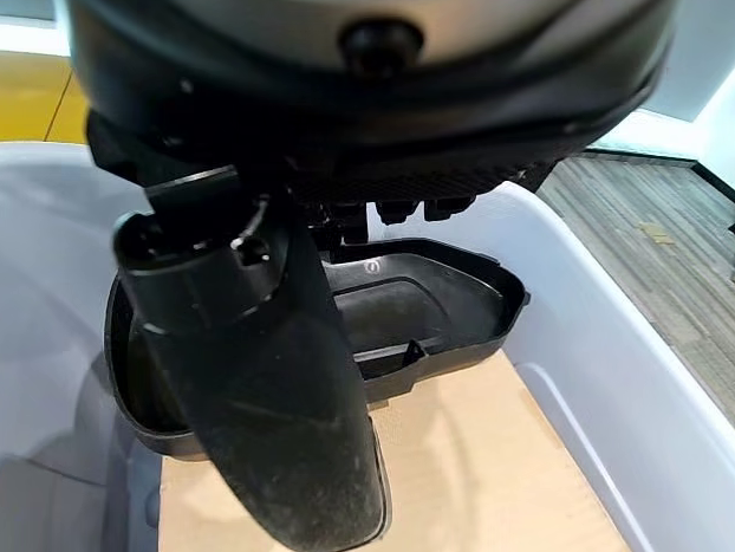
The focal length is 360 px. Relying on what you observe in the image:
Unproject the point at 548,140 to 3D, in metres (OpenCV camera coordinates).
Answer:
(0.026, -0.020, 0.052)

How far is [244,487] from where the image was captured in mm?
70

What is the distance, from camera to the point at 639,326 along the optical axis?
21.0 cm

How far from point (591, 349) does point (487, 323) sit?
0.066 m

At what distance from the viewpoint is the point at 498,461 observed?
0.691 ft

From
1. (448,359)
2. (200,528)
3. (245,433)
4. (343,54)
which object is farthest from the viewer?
(448,359)

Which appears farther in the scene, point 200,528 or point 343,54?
point 200,528

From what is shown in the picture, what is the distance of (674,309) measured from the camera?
964 millimetres

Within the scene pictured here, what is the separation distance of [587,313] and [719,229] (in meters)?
1.600

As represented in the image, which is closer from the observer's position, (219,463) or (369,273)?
(219,463)

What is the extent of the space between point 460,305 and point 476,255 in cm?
4.3

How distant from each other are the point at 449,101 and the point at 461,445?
21.0 cm

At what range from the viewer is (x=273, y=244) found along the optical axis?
5.6 cm

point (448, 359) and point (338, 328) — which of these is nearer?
point (338, 328)

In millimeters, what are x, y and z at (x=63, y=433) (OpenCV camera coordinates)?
(-223, 115, 253)

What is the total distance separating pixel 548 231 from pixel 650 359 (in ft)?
0.332

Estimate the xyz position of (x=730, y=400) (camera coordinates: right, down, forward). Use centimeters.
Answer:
(83.8, 28.6, 80.4)

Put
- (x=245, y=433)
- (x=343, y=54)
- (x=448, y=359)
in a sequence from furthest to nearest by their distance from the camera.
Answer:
(x=448, y=359)
(x=245, y=433)
(x=343, y=54)

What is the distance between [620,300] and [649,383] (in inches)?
1.96

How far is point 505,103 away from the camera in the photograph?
0.157 feet

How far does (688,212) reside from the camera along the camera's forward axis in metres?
1.358

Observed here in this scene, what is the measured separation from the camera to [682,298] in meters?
0.998

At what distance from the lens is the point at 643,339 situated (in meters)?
0.207
